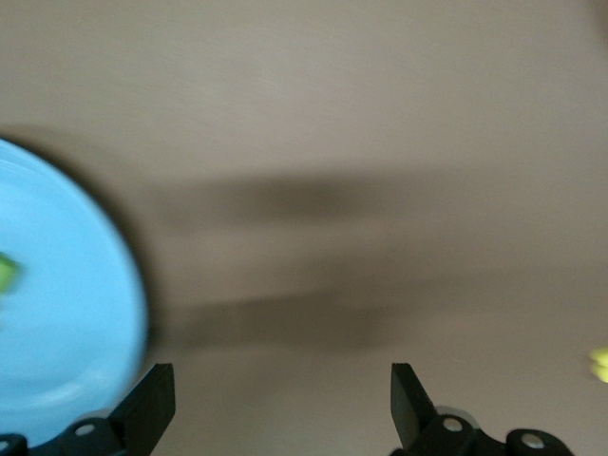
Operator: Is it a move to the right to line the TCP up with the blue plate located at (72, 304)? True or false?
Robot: false
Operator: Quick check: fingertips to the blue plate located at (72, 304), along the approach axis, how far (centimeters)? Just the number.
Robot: 5.7
